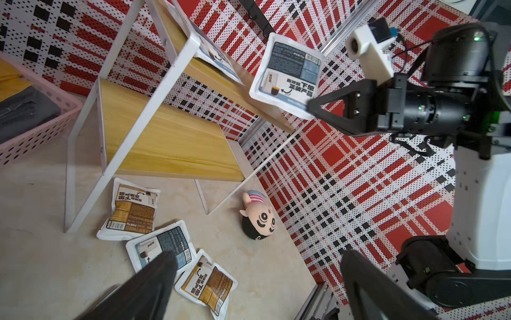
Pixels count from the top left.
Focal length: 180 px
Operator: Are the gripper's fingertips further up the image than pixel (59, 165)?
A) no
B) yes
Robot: A)
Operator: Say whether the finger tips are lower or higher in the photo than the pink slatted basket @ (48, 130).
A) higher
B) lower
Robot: B)
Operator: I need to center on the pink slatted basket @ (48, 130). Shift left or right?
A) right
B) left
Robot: B)
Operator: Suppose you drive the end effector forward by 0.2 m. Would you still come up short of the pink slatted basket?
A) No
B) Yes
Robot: B)
